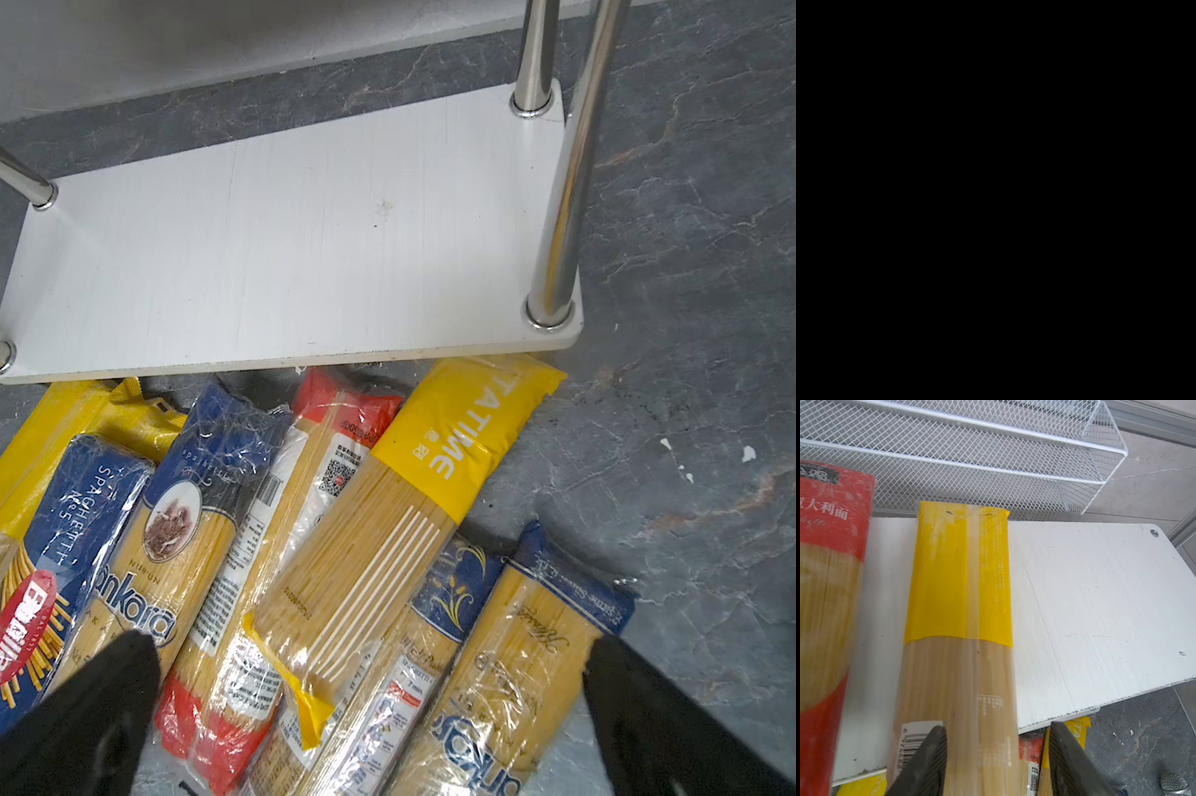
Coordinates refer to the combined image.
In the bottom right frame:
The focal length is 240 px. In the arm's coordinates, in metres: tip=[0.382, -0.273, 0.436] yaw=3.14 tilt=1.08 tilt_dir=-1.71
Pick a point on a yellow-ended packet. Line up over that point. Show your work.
Yellow-ended packet: pixel (957, 629)
Going straight down, the gripper lands at: (980, 750)
Gap right in the picture ≈ -0.016 m
Gap up in the picture ≈ 0.063 m
Picture right, in the arm's axes = (cos(yaw), sin(yaw)) = (cos(3.14), sin(3.14)) = (-1.000, 0.002)
Picture up, in the arm's axes = (-sin(yaw), cos(yaw)) = (-0.002, -1.000)
Move = gap right × picture right + gap up × picture up = -0.016 × (-1.000, 0.002) + 0.063 × (-0.002, -1.000) = (0.016, -0.063) m
Goal = tip + move = (0.382, -0.273) + (0.016, -0.063) = (0.398, -0.336) m
Length of the move = √(0.016² + (-0.063)²) = 0.065 m
Lined up to begin with (within 0.02 m)? 0.065 ≥ 0.02, so no
